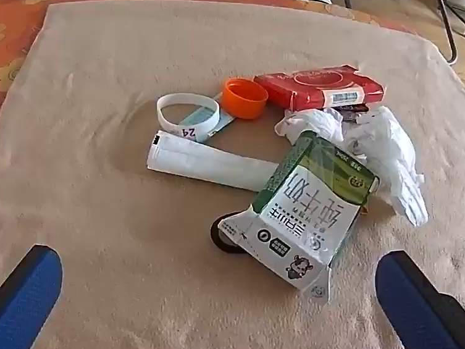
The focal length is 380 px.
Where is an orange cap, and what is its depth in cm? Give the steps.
Location: (243, 98)
Edges: (221, 91), (266, 106)
Apparent size = √((266 - 221)² + (106 - 91)²) = 47 px
Actual size ≈ 4.7 cm
Depth = focal length · actual size / apparent size = 380 · 4.7 / 47 = 38.0 cm
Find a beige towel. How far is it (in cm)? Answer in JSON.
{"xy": [152, 309], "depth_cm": 24.6}
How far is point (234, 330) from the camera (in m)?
0.244
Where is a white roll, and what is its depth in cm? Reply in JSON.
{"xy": [200, 160], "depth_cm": 32.6}
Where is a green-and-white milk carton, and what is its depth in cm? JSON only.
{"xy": [302, 213], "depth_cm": 27.7}
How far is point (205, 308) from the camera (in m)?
0.252
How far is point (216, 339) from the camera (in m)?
0.238
